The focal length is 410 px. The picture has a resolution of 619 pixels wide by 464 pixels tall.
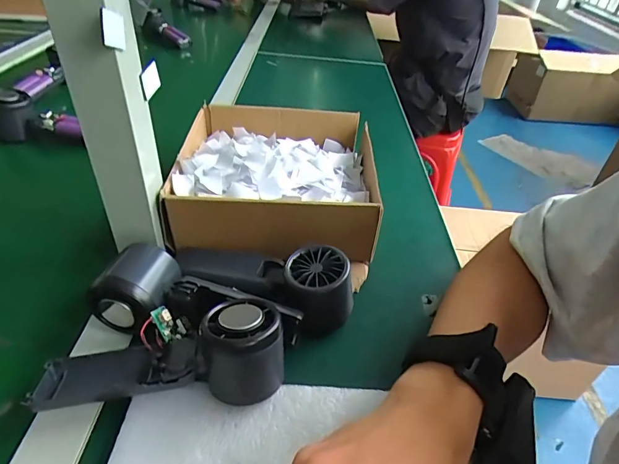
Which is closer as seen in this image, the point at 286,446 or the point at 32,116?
the point at 286,446

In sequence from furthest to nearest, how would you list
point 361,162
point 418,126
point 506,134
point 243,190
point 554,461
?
point 506,134
point 418,126
point 554,461
point 361,162
point 243,190

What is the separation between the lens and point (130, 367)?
281mm

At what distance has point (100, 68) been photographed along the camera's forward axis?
0.28 m

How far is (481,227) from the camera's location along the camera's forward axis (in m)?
1.13

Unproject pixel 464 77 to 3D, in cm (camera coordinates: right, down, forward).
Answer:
(45.7, -45.7, 120.9)

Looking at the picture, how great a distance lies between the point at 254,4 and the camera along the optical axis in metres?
1.32

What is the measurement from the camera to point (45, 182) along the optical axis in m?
0.59

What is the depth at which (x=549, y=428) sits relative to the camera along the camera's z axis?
1.05 m

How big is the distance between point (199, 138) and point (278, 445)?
358mm

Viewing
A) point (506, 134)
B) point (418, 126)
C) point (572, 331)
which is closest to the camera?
point (572, 331)

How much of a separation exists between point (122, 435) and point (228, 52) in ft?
4.41

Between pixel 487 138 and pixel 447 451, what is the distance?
8.011 feet

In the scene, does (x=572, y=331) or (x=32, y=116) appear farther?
(x=32, y=116)

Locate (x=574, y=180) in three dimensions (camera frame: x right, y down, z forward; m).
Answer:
(1.363, -0.266, 2.107)

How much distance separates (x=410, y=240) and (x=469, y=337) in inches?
8.10

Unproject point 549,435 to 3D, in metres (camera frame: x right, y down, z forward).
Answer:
(0.613, 0.520, 1.045)

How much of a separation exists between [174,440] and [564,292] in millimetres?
289

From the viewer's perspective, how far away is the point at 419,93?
4.032 ft

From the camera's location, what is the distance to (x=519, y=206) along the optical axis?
89.28 inches

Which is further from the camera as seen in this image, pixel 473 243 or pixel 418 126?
pixel 418 126

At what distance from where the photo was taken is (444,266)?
0.41 metres

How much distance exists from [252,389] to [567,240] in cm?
24.6
